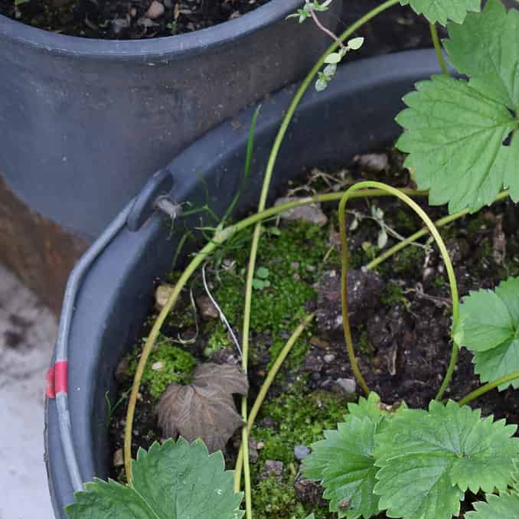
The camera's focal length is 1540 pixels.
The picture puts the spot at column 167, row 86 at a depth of 0.686 meters.
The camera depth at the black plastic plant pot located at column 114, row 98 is 0.687 meters.
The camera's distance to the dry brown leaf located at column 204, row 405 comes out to 0.683 meters.
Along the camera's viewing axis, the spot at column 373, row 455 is 0.649 meters out.
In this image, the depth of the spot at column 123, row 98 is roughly 0.687 meters.
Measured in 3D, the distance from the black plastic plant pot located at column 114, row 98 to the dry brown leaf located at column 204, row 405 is 0.143 meters.
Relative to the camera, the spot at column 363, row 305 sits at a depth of 0.721 meters.
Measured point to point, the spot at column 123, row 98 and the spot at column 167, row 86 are 0.020 meters apart.
